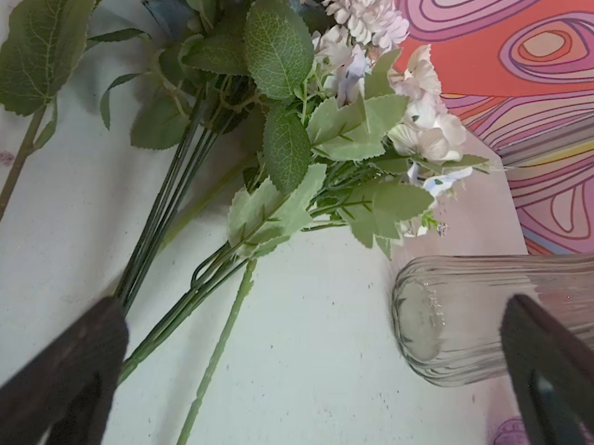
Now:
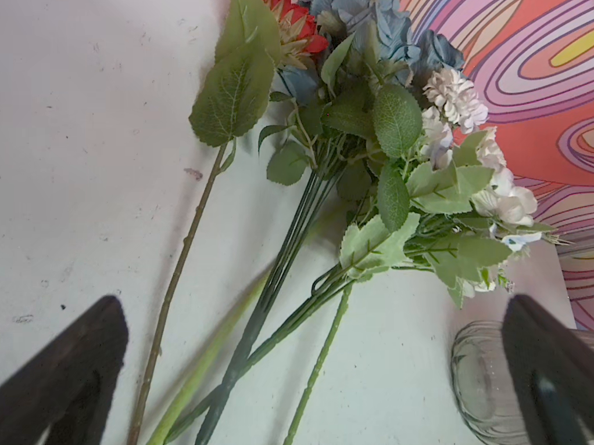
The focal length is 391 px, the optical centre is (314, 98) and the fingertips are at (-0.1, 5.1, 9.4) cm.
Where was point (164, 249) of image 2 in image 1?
out of view
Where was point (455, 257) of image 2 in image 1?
[370, 211]
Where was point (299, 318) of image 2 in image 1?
[173, 321]
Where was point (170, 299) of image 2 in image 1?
out of view
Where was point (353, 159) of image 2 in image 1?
[241, 105]
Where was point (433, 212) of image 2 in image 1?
[342, 159]
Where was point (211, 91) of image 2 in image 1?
[17, 37]
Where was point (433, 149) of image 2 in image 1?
[341, 80]
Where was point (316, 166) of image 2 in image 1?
[189, 121]
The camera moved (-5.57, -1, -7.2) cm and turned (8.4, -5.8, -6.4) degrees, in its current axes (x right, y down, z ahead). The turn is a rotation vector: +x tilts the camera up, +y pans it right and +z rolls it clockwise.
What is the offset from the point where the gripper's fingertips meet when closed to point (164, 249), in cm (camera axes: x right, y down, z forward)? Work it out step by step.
Match in image 1: out of view, so can't triangulate
Depth ≈ 24.3 cm
Right of the camera ≈ -9.3 cm
Down from the camera ≈ 8.8 cm
From the fingertips = (right, down, depth) - fingertips = (-9.3, 8.8, 24.3) - (-0.1, 5.1, 9.4) = (-9.2, 3.7, 14.9) cm
Would the fingertips close on that exact spot? no
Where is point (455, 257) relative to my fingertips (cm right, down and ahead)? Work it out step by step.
Match in image 1: (370, 211)
Lens distortion: small
Without the rotation = (370, 211) rotated by (-8.4, 5.8, 6.4) degrees = (398, 288)
Shift in x = 398 - 455 = -57 px
Pixels from centre = 398 - 314 = 84 px
Depth = (focal length × move right - pixels from centre × move ahead) / shift = (391 × (-5.57) - 84 × (-7.2)) / (-57) = (-2177.87 - (-604.8)) / (-57) = -1573.07 / (-57) = 27.6 cm
Right of the camera ≈ 10.0 cm
Down from the camera ≈ 10.5 cm
From the fingertips = (right, down, depth) - fingertips = (10.0, 10.5, 27.6) - (-0.1, 5.1, 9.4) = (10.1, 5.4, 18.2) cm
Would the fingertips close on that exact spot? no
